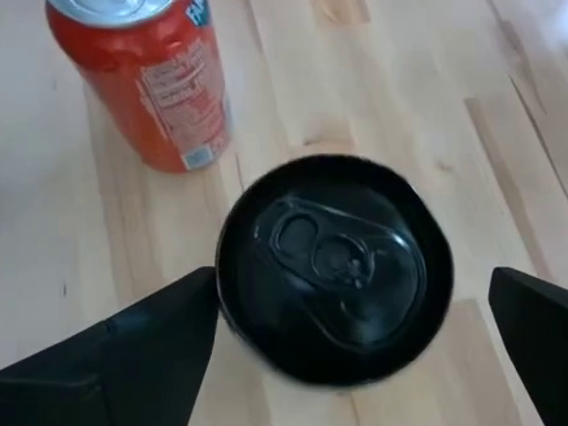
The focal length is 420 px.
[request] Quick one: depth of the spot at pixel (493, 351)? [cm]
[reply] Around 23.4 cm.
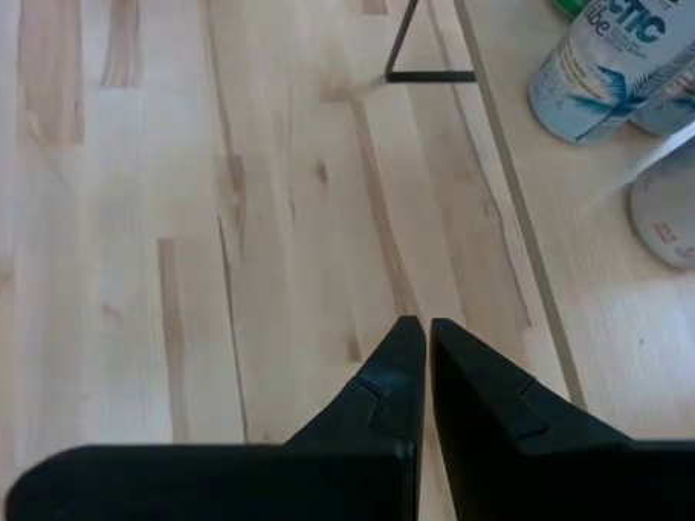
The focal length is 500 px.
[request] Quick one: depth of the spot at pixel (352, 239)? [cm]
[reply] Around 39.3 cm.
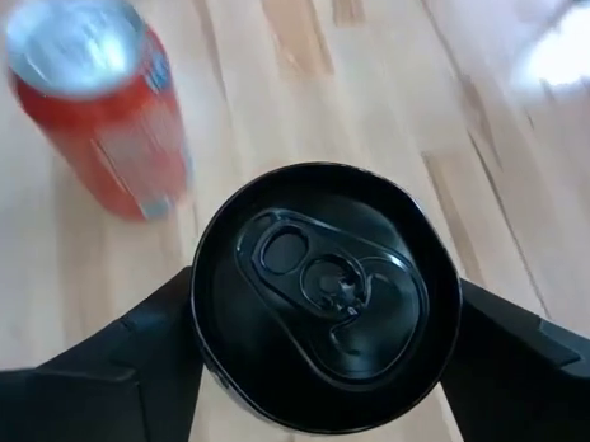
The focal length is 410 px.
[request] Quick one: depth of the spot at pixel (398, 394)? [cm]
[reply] Around 7.7 cm.
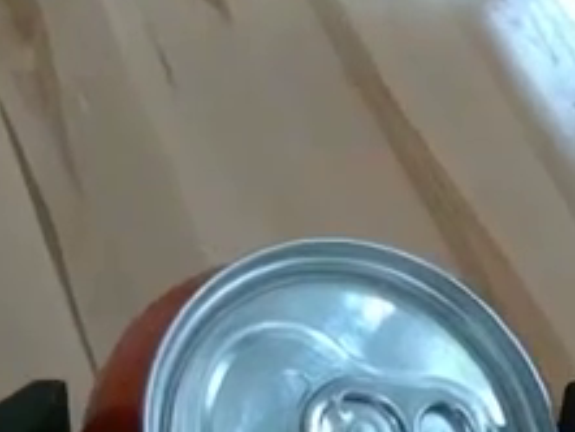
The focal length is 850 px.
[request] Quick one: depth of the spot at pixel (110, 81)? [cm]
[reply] Around 27.0 cm.
